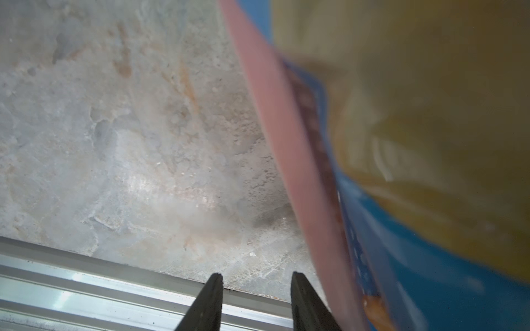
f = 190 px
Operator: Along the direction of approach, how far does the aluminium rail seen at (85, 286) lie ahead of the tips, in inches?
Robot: About 1.3 in.
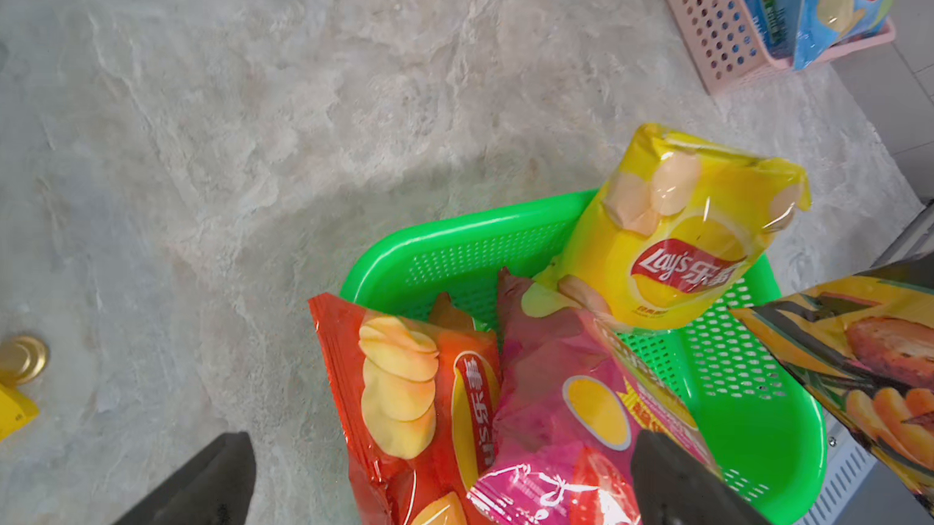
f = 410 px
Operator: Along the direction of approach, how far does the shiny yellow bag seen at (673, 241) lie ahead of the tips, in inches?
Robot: About 7.2 in.
